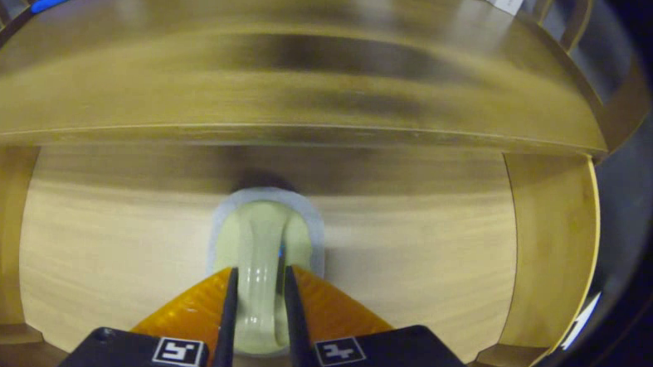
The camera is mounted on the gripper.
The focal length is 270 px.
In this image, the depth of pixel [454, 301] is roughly 0.175 meters.
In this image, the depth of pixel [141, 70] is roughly 0.078 meters.
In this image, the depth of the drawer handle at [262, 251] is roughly 0.132 meters.
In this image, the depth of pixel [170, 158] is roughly 0.174 meters.
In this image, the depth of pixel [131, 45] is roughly 0.082 meters.
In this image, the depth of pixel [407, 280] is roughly 0.175 meters.
